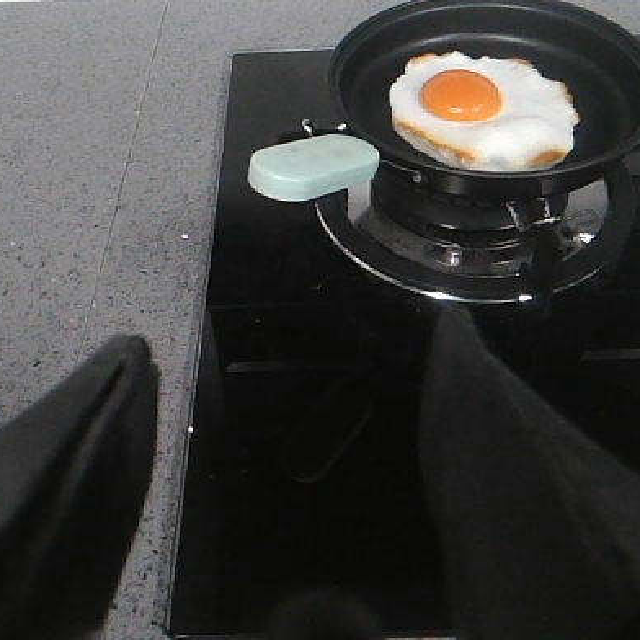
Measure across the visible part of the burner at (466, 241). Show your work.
True span ≈ 15.0 cm
Endpoints: (344, 252), (628, 228)
Apparent span = √((628 − 344)² + (252 − 228)²) = 285 px
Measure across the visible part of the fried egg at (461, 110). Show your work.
True span ≈ 9.0 cm
Endpoints: (391, 103), (576, 123)
Apparent span = √((576 − 391)² + (123 − 103)²) = 186 px
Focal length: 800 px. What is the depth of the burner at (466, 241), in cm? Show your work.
Distance = focal length × true span / apparent span = 800 × 15.0 / 285 = 42.1 cm
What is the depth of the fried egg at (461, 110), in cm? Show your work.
Distance = focal length × true span / apparent span = 800 × 9.0 / 186 = 38.7 cm
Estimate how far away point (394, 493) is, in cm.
32.8
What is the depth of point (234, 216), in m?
0.456
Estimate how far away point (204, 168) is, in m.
0.494
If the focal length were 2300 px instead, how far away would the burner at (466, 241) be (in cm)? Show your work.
Distance = focal length × true span / apparent span = 2300 × 15.0 / 285 = 121.1 cm
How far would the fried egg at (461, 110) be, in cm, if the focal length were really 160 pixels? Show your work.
Distance = focal length × true span / apparent span = 160 × 9.0 / 186 = 7.7 cm
